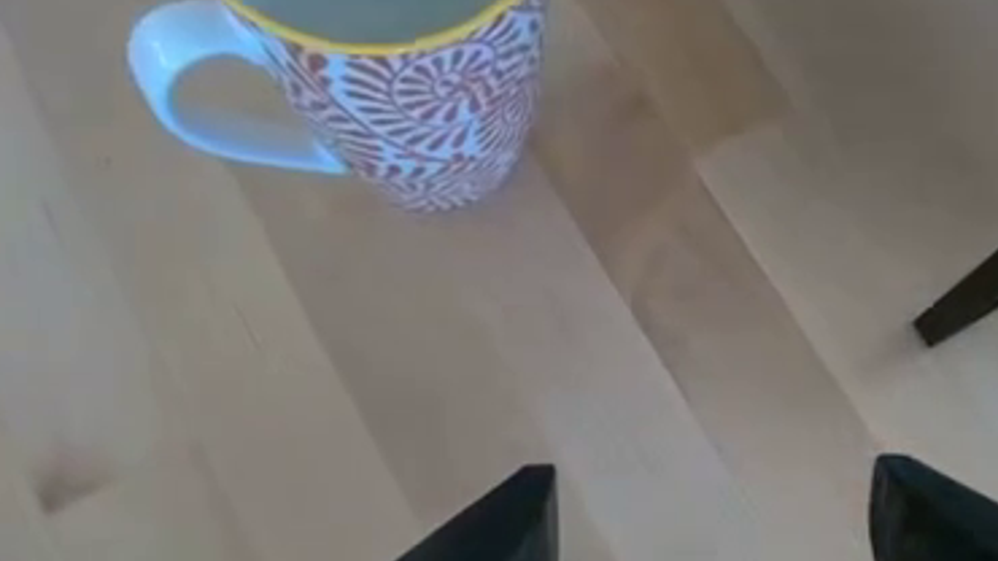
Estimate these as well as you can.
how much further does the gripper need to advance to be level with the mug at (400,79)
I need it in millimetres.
119mm

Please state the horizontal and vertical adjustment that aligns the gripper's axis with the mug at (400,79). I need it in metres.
0.064m to the left and 0.046m up

